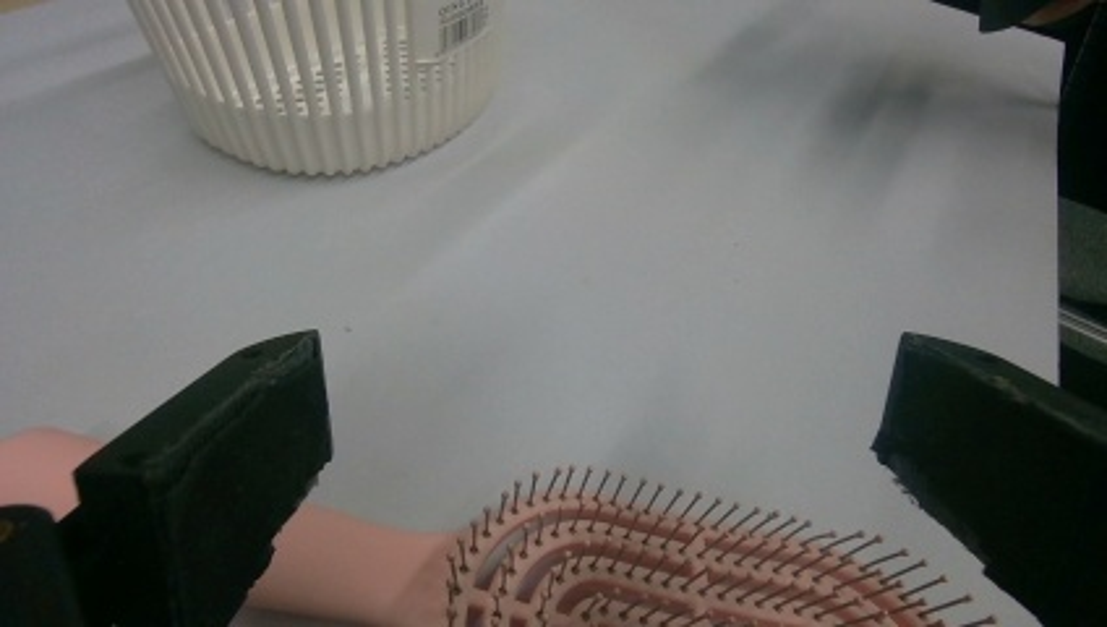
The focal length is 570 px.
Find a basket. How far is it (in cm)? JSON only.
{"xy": [325, 84], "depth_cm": 20.2}
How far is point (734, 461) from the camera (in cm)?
18.0
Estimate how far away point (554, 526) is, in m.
0.148
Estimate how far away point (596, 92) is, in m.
0.316
